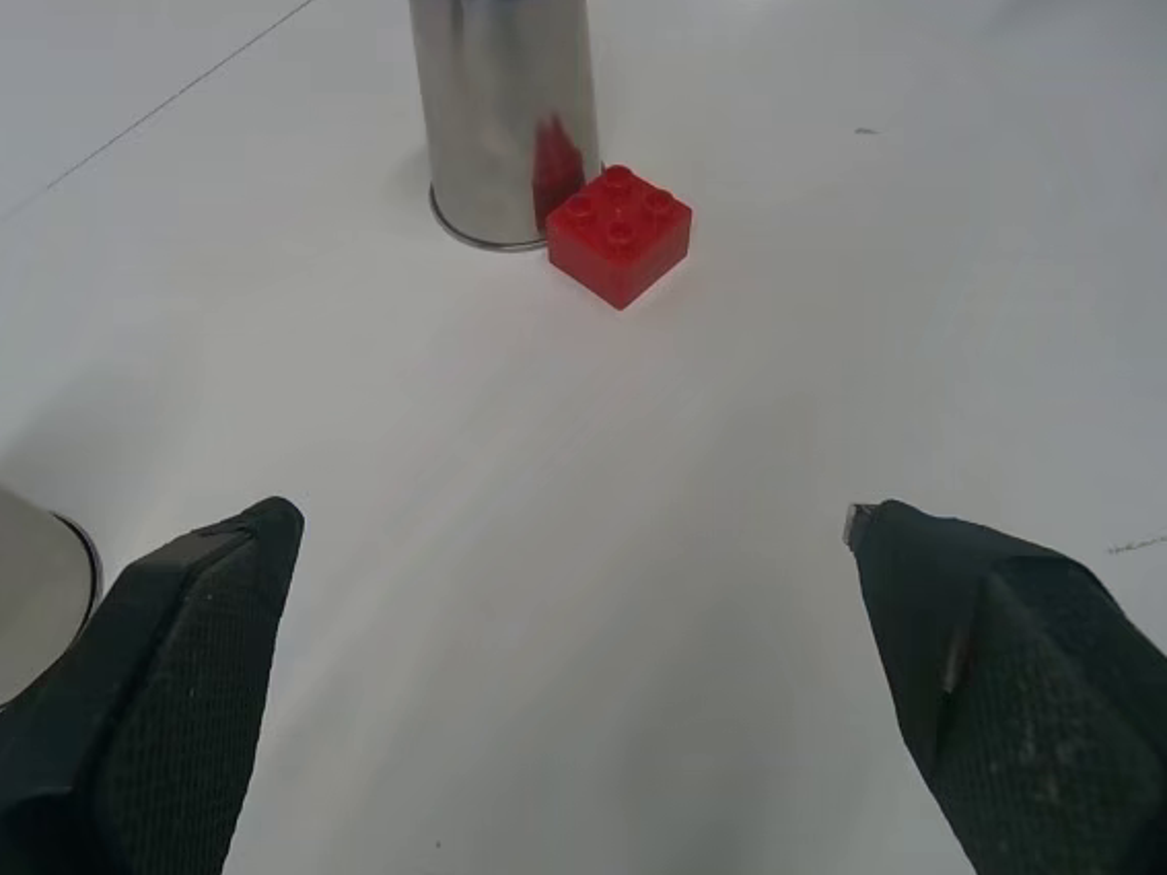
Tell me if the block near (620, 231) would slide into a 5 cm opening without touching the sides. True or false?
true

